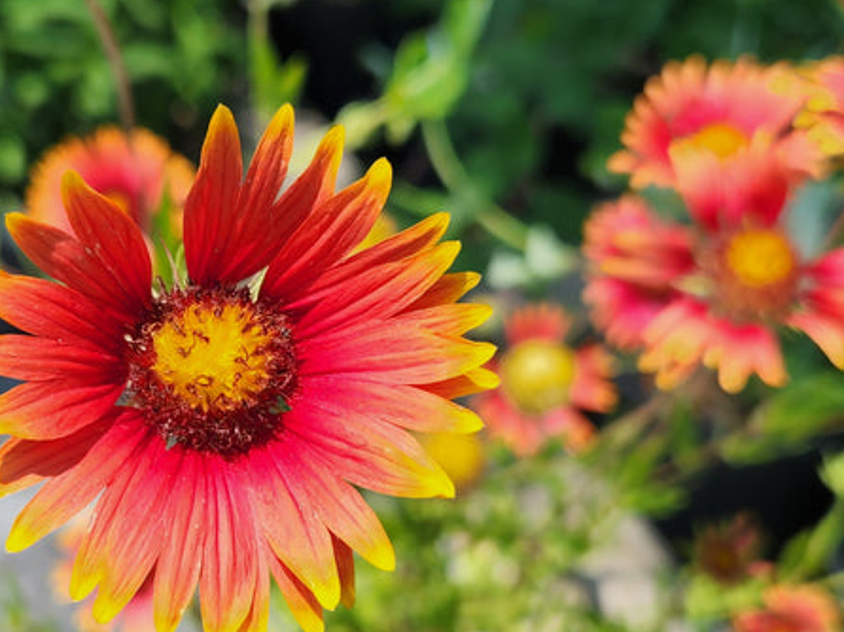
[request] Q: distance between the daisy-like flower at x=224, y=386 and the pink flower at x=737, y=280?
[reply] It's about 9.7 cm.
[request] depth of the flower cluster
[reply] Roughly 21.7 cm from the viewpoint.
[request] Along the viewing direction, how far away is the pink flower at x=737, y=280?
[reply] About 21.3 cm.
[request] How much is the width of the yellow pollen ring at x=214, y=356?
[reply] The yellow pollen ring at x=214, y=356: about 1.5 cm.
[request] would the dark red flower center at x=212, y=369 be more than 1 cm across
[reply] Yep
